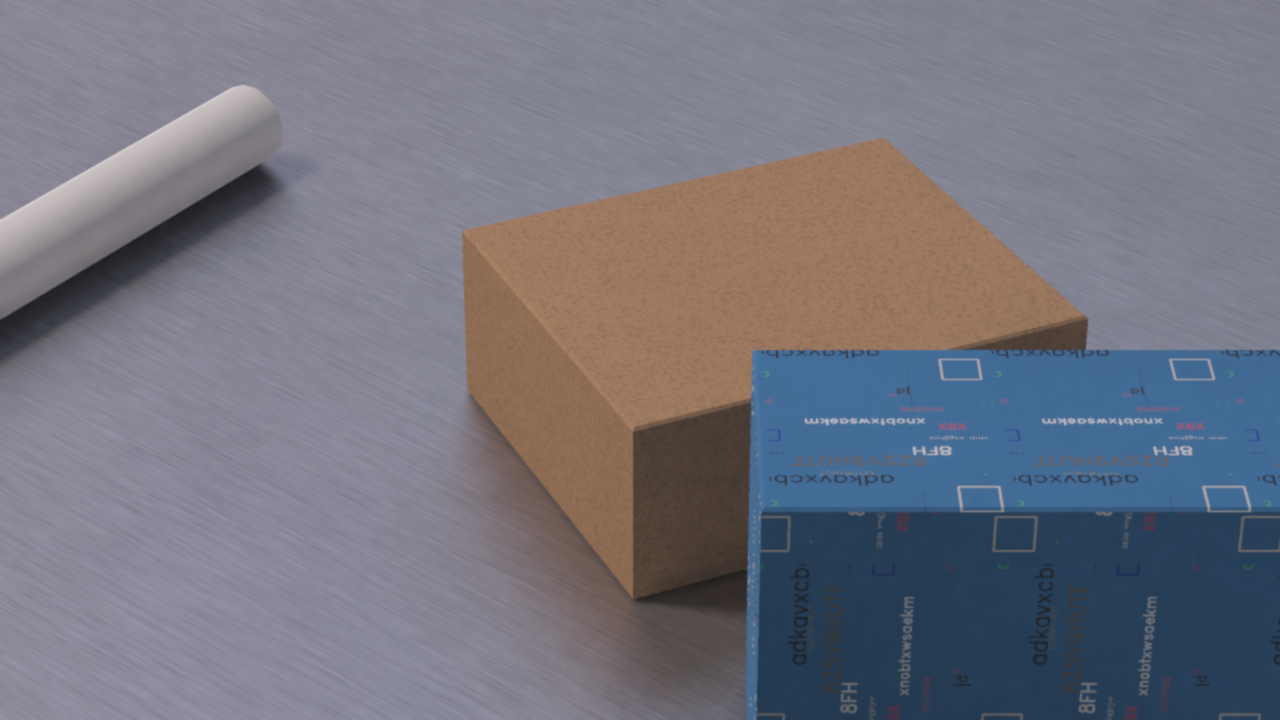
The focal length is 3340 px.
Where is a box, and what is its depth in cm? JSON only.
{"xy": [678, 319], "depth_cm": 87.5}
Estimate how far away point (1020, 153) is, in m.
1.07
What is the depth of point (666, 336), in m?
0.87
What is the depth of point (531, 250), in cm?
90.7
